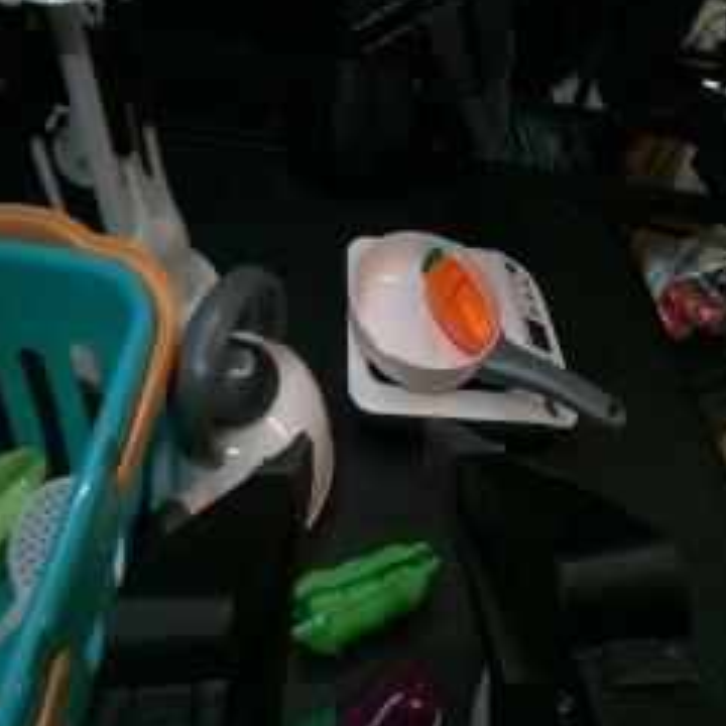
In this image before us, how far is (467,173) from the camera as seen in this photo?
1.884ft

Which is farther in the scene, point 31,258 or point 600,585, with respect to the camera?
point 31,258

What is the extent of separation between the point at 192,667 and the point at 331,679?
22.0 centimetres

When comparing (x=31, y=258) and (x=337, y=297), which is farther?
(x=337, y=297)

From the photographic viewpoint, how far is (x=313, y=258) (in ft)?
1.518

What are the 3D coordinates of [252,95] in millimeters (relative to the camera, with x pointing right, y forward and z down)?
(-139, 600, -254)

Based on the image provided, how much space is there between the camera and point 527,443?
1.225 ft

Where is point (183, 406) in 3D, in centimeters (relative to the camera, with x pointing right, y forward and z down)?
(-9.0, 23.7, 1.7)

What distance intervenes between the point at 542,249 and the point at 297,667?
40.6 centimetres

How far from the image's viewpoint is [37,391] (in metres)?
0.263

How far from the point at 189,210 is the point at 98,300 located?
10.56 inches

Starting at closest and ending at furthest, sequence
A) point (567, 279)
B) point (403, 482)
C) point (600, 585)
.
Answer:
point (600, 585)
point (403, 482)
point (567, 279)

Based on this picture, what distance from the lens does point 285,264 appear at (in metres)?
0.454

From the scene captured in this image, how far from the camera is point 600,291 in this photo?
0.486 m

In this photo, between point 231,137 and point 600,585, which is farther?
point 231,137

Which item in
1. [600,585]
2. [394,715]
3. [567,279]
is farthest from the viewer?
[567,279]

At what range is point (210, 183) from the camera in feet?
1.676

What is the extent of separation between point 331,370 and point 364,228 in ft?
0.515

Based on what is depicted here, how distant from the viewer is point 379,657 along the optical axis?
0.275m

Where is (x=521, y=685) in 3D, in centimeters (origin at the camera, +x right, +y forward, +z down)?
(3.4, 9.9, 5.1)

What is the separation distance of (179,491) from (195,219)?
0.278 metres

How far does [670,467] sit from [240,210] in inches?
16.91

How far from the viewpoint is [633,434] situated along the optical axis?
390 millimetres
